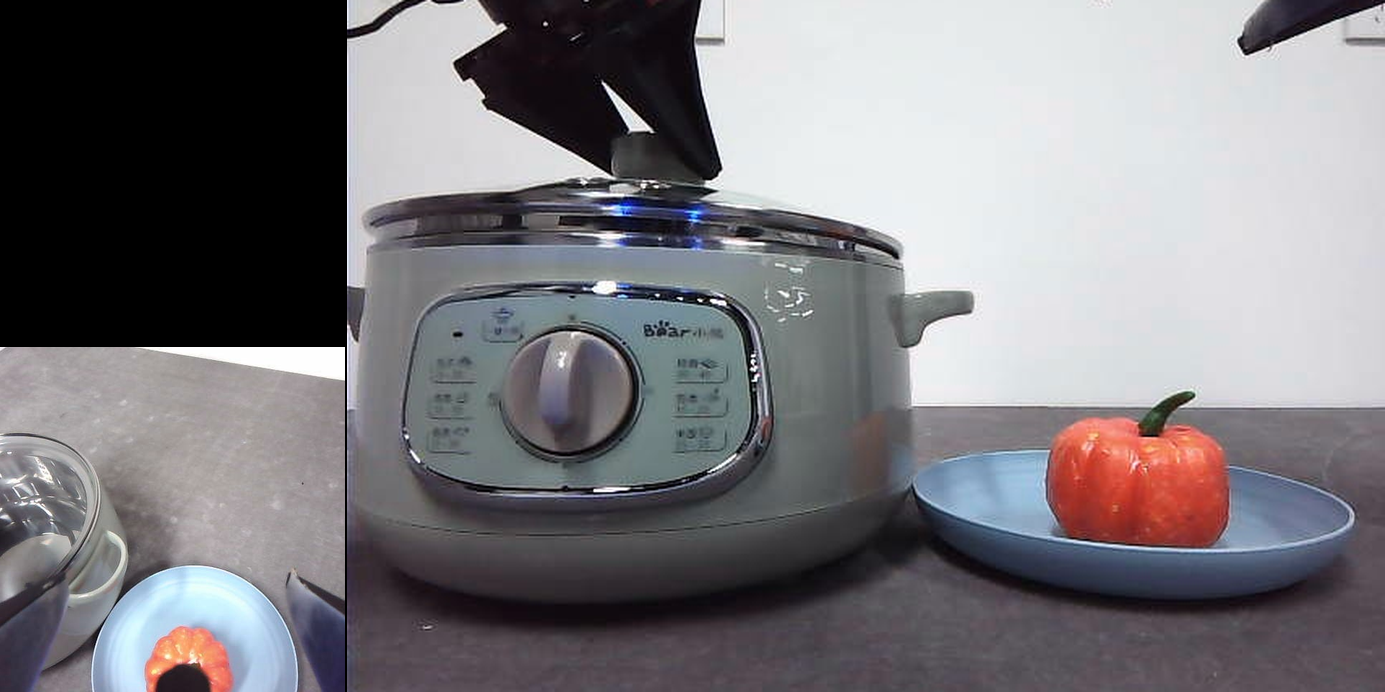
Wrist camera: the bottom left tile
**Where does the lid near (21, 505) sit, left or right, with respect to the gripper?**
Left.

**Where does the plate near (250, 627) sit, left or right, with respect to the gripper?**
Right.

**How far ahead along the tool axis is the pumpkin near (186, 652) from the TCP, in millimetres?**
~111 millimetres.

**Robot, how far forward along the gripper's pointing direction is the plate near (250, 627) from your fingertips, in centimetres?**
~16.8 centimetres.

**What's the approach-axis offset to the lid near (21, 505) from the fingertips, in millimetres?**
~274 millimetres.

